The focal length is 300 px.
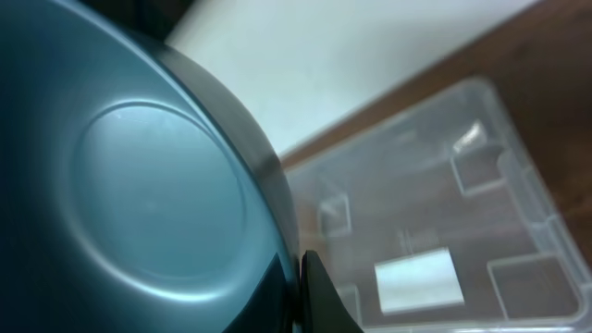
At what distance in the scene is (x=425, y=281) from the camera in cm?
43.8

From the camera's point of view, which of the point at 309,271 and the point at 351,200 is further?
the point at 351,200

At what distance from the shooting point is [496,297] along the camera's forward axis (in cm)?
37.3

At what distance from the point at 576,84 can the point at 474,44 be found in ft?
0.597

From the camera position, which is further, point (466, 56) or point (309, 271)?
point (466, 56)

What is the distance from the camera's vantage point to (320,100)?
2.061 feet

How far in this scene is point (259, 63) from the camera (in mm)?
549

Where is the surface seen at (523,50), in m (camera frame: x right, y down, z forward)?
(0.361, -0.181, 0.467)

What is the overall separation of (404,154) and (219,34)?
360 millimetres

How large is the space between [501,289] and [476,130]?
0.715ft

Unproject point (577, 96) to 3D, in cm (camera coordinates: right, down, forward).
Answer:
(37.5, -9.1, 39.3)

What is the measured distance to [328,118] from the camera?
67.9 centimetres

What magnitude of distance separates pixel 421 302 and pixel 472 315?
0.067m

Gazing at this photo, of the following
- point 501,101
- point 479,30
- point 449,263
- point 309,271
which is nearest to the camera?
point 309,271

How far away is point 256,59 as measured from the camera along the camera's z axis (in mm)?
541

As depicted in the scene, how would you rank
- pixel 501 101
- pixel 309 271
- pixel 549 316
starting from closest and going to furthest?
pixel 309 271 → pixel 549 316 → pixel 501 101

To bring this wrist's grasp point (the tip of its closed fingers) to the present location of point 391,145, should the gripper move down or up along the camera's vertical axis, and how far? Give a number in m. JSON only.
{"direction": "up", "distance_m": 0.063}

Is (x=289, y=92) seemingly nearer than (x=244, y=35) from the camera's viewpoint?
No

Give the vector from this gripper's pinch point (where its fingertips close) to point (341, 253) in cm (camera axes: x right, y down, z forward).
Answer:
(9.1, 13.1, 46.8)

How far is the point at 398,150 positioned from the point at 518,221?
17.9cm

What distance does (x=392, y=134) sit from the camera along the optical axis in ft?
1.377

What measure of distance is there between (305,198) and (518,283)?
34.6 centimetres

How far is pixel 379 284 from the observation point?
0.488 m

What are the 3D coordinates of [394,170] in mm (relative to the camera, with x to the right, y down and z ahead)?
(176, 9, 520)

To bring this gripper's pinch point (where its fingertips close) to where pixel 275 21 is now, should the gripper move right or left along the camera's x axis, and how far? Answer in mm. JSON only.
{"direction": "left", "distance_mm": 29}

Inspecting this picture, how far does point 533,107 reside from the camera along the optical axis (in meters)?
0.427

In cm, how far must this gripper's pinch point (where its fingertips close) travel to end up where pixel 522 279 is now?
40.0
